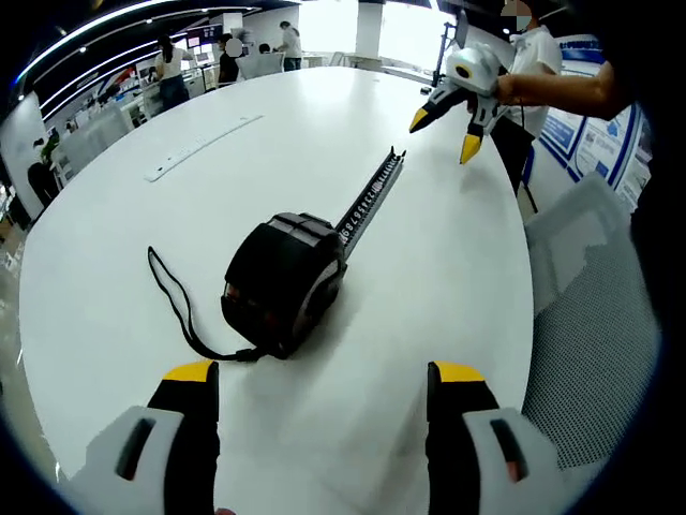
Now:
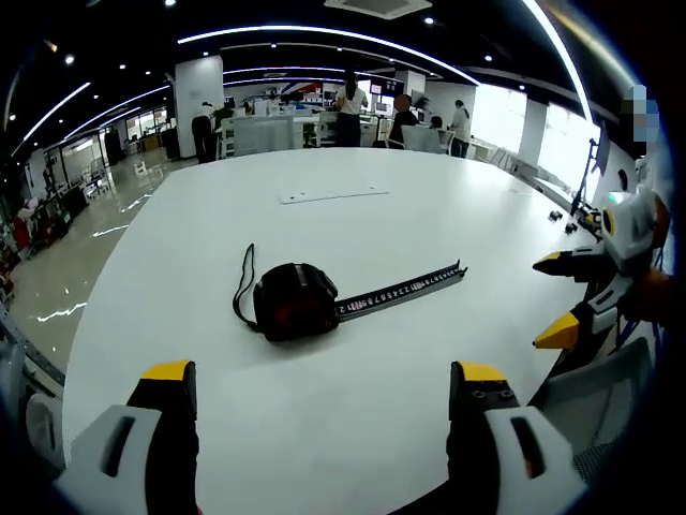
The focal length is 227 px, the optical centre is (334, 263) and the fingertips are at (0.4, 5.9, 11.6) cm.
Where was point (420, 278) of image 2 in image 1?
[373, 179]
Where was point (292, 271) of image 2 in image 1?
[275, 236]
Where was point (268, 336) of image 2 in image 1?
[283, 352]
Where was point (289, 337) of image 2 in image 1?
[305, 335]
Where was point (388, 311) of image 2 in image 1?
[372, 226]
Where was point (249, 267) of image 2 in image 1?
[170, 282]
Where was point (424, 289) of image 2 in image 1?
[385, 186]
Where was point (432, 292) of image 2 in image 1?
[392, 185]
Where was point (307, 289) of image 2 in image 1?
[321, 247]
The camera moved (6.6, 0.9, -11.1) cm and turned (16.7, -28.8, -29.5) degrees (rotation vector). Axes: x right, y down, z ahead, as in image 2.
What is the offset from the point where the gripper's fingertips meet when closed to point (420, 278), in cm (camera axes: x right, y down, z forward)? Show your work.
In image 1: (373, 179)
Lens distortion: small
Corrected for the turn = (373, 179) rotated by (-16.7, 28.8, 29.5) degrees = (535, 304)
Disparity in x = 535 − 420 = 115 px
Pixels from centre = 535 − 334 = 201 px
Depth = (focal length × move right − pixels from centre × move ahead) ÷ disparity = (227 × 6.6 − 201 × (-11.1)) ÷ 115 = (1498.2 − (-2231.1)) ÷ 115 = 3729.3 ÷ 115 = 32.4 cm
Right of the camera ≈ 13.0 cm
Down from the camera ≈ 2.3 cm
Offset = (right, down, depth) − fingertips = (13.0, 2.3, 32.4) − (0.4, 5.9, 11.6) = (12.6, -3.6, 20.8) cm
Is that point where the fingertips would close? no
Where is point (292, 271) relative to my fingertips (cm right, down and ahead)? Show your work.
In image 1: (275, 236)
Lens distortion: small
Corrected for the turn = (275, 236) rotated by (-16.7, 28.8, 29.5) degrees = (391, 305)
Disparity in x = 391 − 292 = 99 px
Pixels from centre = 391 − 334 = 57 px
Depth = (focal length × move right − pixels from centre × move ahead) ÷ disparity = (227 × 6.6 − 57 × (-11.1)) ÷ 99 = (1498.2 − (-632.7)) ÷ 99 = 2130.9 ÷ 99 = 21.5 cm
Right of the camera = (x − centre x) × depth ÷ focal length = (292 − 334) × 21.5 ÷ 227 = -4.0 cm
Down from the camera = (y − centre y) × depth ÷ focal length = (271 − 263) × 21.5 ÷ 227 = 0.8 cm
Offset = (right, down, depth) − fingertips = (-4.0, 0.8, 21.5) − (0.4, 5.9, 11.6) = (-4.4, -5.1, 9.9) cm
Is that point where the fingertips would close? no
